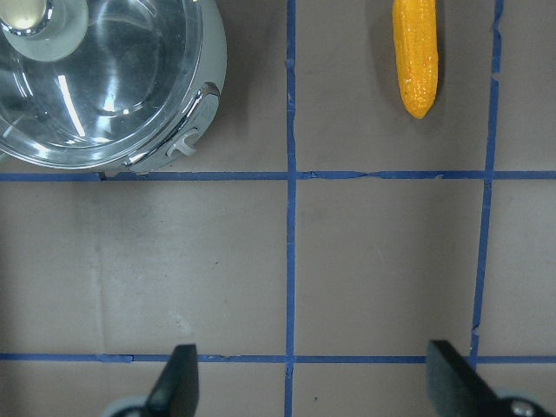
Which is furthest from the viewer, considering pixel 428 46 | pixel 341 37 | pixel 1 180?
pixel 1 180

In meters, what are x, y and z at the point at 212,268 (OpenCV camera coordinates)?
(-0.089, 0.078, 0.504)

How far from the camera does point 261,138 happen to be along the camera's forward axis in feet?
1.571

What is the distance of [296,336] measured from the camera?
1.690ft

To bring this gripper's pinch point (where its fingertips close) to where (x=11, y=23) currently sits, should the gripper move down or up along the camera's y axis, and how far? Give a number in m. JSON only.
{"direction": "up", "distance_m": 0.189}

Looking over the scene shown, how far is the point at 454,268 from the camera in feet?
1.634

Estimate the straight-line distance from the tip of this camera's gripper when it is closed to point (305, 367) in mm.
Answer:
392

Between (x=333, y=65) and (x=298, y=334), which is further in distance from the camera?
(x=298, y=334)

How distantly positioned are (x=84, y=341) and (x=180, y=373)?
1.555 ft

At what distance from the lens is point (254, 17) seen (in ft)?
1.505

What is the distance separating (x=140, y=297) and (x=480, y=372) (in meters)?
0.449

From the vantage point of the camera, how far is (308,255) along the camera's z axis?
499 mm

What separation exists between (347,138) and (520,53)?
220 mm

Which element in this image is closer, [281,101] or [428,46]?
[428,46]

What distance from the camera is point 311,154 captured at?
1.577 feet

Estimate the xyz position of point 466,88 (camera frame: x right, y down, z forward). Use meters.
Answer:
(0.213, -0.137, 0.466)

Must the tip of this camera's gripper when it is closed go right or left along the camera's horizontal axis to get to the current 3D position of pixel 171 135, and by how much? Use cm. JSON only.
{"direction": "left", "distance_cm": 11.1}

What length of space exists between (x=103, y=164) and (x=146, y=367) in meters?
0.299

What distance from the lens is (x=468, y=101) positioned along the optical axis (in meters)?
0.469

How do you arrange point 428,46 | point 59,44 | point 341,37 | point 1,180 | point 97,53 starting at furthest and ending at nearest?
point 1,180 → point 341,37 → point 428,46 → point 97,53 → point 59,44

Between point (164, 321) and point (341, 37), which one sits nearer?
point (341, 37)

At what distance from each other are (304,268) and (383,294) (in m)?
0.105

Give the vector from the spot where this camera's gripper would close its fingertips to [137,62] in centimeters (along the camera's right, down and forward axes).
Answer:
(-14.5, -19.3, 21.0)

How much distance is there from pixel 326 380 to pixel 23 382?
0.404m

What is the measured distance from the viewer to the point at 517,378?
0.519 m

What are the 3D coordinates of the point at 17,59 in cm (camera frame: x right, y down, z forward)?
(-23.5, -13.0, 35.3)

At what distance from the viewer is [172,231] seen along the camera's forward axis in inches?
19.61
